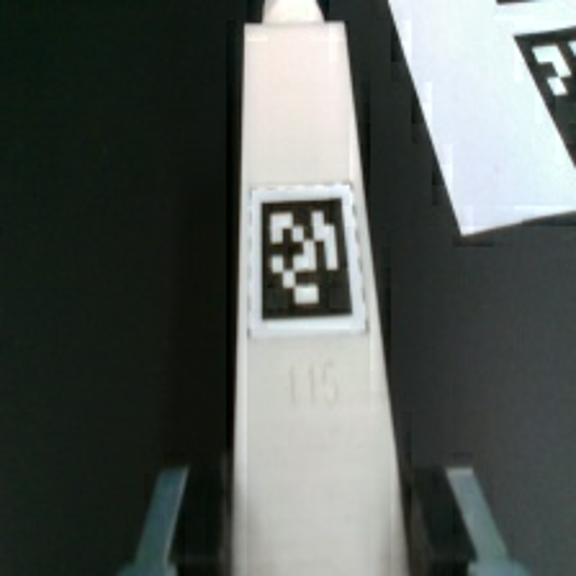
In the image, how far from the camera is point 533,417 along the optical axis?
0.116 metres

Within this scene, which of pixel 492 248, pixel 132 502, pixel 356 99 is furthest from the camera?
pixel 356 99

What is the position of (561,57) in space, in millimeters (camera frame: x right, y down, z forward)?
(118, -56, 178)

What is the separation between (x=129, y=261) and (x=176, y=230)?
0.051ft

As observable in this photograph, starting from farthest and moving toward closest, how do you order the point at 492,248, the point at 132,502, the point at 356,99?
1. the point at 356,99
2. the point at 492,248
3. the point at 132,502

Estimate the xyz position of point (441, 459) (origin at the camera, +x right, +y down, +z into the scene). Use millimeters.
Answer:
(41, 27, 111)

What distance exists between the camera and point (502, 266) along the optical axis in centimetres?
13.5

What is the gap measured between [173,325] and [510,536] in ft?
0.322

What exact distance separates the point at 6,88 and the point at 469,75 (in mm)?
185

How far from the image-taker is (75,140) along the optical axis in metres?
0.149

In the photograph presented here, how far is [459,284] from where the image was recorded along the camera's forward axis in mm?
132

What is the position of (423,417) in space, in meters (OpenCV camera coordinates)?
(0.037, 0.021, 0.115)

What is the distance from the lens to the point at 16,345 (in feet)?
0.388

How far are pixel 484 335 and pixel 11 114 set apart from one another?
0.172 m

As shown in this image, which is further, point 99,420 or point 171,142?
point 171,142

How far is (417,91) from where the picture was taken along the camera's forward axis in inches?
6.49

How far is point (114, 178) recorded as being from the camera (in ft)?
0.468

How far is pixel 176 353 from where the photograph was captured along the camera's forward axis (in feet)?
0.391

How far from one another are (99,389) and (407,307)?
0.303 ft

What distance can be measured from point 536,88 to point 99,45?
0.181 meters

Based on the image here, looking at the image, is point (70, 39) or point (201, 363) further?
point (70, 39)

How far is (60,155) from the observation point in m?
0.146

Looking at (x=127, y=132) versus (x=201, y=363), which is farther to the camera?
(x=127, y=132)
